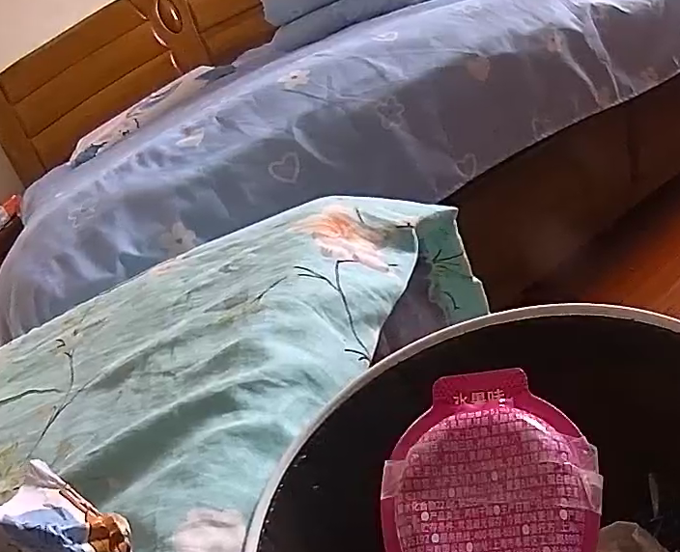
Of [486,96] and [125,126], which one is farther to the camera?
[125,126]

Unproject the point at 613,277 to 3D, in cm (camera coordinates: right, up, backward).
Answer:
(47.3, 1.2, -96.9)

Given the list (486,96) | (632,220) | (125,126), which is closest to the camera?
(486,96)

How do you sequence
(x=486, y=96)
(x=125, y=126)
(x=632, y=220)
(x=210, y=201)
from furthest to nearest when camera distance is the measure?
(x=125, y=126), (x=632, y=220), (x=486, y=96), (x=210, y=201)

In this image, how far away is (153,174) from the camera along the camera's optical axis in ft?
2.212

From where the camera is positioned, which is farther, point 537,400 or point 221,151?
point 221,151

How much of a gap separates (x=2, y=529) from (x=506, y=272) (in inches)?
34.43

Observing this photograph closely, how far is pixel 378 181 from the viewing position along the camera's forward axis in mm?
740

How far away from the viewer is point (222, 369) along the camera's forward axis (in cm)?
27.9

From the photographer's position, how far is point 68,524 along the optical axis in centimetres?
13.3

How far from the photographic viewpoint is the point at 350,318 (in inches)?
12.92

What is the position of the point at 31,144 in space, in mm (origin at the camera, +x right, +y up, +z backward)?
(-1323, 631, -2261)

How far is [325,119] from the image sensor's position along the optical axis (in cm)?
70.9

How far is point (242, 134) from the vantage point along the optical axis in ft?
2.282

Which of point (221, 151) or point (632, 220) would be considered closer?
point (221, 151)

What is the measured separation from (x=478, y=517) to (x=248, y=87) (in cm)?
77.5

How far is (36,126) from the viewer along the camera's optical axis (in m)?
2.261

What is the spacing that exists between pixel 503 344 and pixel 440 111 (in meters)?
0.576

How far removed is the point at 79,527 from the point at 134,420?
159 mm

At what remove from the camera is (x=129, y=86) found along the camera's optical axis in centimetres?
240.9

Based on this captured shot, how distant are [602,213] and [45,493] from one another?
1.035 m

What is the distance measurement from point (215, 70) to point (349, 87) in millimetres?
1624

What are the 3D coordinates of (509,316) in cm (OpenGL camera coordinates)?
(7.2, -1.6, -24.7)
